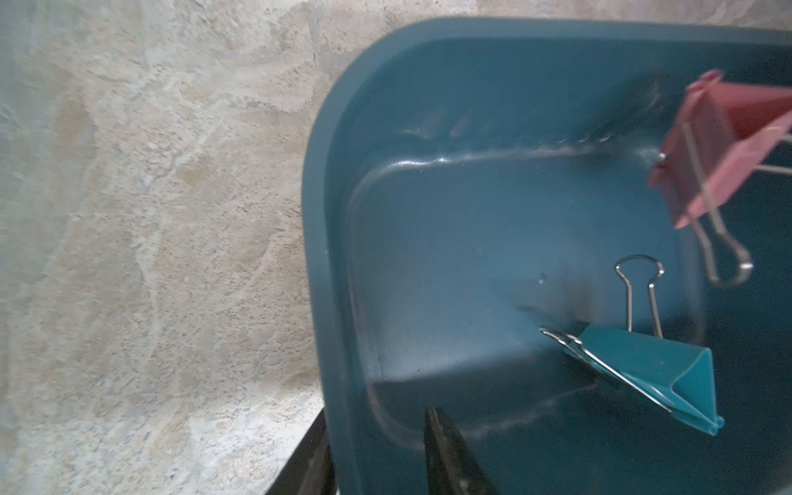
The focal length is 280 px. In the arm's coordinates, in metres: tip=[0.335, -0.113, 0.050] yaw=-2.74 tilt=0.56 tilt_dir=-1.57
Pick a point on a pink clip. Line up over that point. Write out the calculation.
Pink clip: at (710, 109)
Spot straight below the gripper: (376, 377)
Error right in the picture ≈ 0.122 m
Error up in the picture ≈ 0.101 m
Picture right, in the arm's axes = (cos(yaw), sin(yaw)) = (cos(-2.74), sin(-2.74)) = (-0.920, -0.391)
Picture up, in the arm's axes = (-sin(yaw), cos(yaw)) = (0.391, -0.920)
Move = error right × picture right + error up × picture up = 0.122 × (-0.920, -0.391) + 0.101 × (0.391, -0.920) = (-0.073, -0.141) m
Target = tip + move = (0.335, -0.113) + (-0.073, -0.141) = (0.262, -0.254) m
Length of the move = √((-0.073)² + (-0.141)²) = 0.159 m
Lined up to begin with (within 0.02 m)? 0.159 ≥ 0.02, so no
